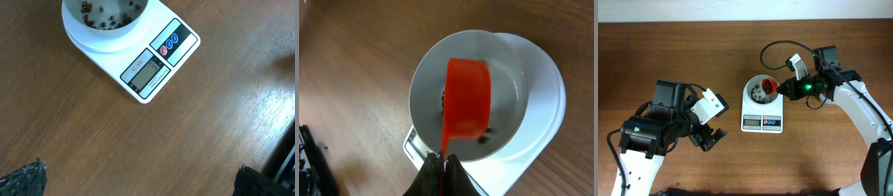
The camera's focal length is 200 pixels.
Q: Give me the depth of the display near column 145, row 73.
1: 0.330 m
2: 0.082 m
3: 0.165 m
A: 1: 0.330 m
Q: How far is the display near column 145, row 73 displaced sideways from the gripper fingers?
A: right by 0.002 m
